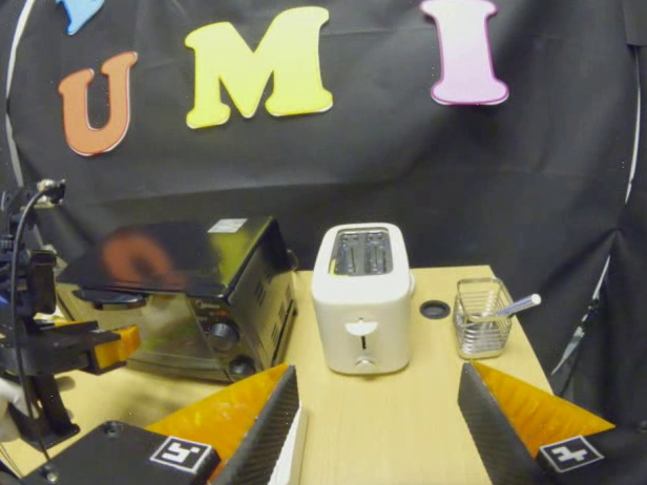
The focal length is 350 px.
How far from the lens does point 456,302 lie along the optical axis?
44.0cm

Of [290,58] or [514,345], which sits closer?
[514,345]

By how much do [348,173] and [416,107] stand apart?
219 millimetres

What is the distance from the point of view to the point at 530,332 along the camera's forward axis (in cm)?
81.4

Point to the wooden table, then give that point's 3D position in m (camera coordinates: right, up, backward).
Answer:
(384, 463), at (0.057, -0.274, -0.288)

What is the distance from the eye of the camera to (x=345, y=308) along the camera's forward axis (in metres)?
0.37

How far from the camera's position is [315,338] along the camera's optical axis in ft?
1.67

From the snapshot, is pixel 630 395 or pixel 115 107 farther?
pixel 115 107

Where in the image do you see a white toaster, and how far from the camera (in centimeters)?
[363, 300], 36.4 centimeters

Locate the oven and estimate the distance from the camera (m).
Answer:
(185, 295), 0.341 m

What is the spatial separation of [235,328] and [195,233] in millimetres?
211

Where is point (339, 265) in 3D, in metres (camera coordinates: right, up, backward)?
(0.021, -0.034, -0.440)

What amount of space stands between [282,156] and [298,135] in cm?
6.5

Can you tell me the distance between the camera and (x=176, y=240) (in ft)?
1.57

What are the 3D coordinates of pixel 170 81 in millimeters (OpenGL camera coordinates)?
(-394, 444, -682)

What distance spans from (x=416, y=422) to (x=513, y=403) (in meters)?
0.30

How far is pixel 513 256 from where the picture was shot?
2.370ft

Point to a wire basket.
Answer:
[481,315]

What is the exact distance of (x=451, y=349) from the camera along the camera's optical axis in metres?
0.44

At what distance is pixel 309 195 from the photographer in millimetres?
749
